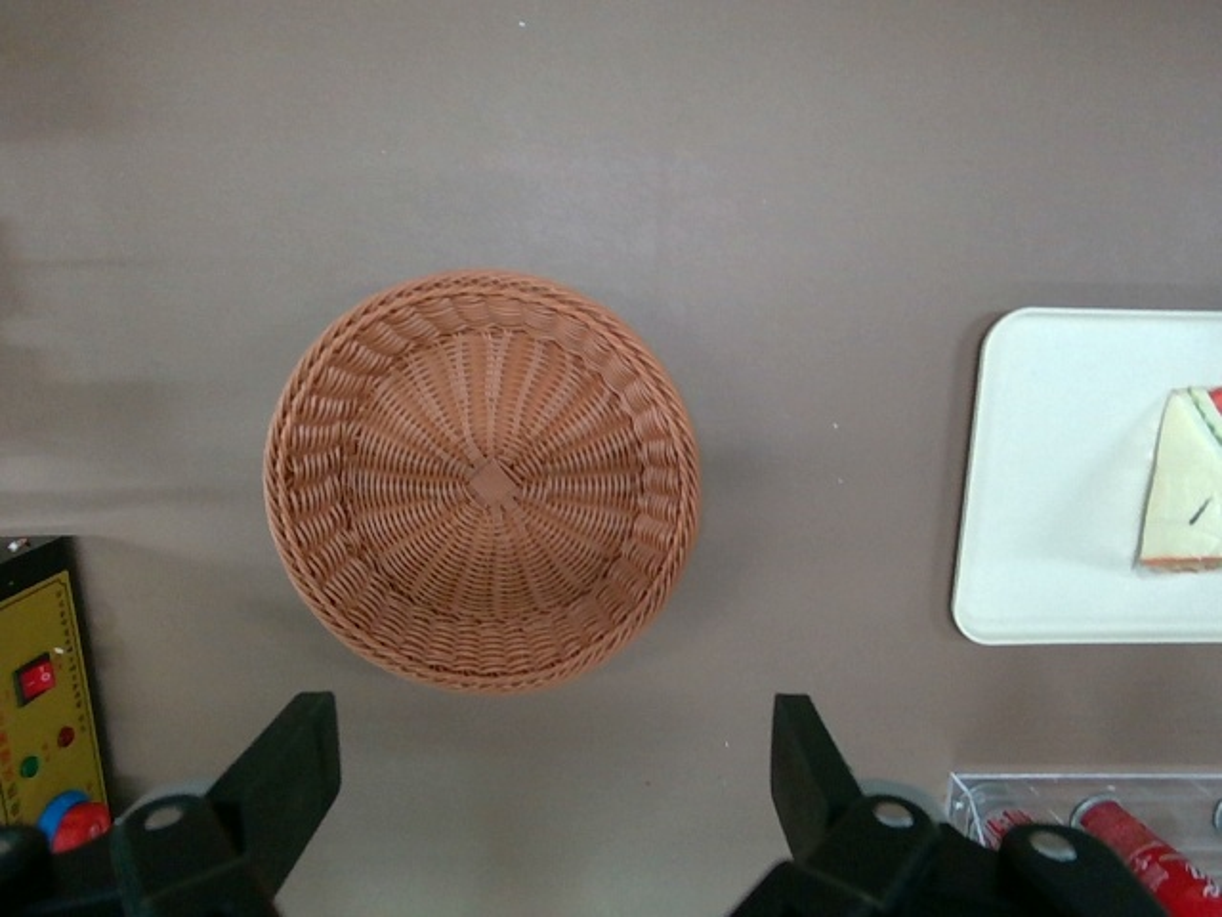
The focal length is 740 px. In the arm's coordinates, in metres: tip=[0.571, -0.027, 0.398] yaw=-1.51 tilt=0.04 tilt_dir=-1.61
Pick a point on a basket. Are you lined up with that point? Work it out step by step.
Basket: at (482, 478)
Going straight down, the gripper lands at: (574, 450)
Gap right in the image ≈ -0.068 m
Gap up in the image ≈ -0.019 m
Image right, in the arm's axes = (cos(yaw), sin(yaw)) = (cos(-1.51), sin(-1.51)) = (0.061, -0.998)
Image up, in the arm's axes = (-sin(yaw), cos(yaw)) = (0.998, 0.061)
Move = gap right × image right + gap up × image up = -0.068 × (0.061, -0.998) + (-0.019) × (0.998, 0.061) = (-0.023, 0.067) m
New position = tip + move = (0.571, -0.027) + (-0.023, 0.067) = (0.548, 0.040) m
Length of the move = √((-0.023)² + 0.067²) = 0.071 m
Lined up (within 0.02 m)? 0.071 ≥ 0.02, so no
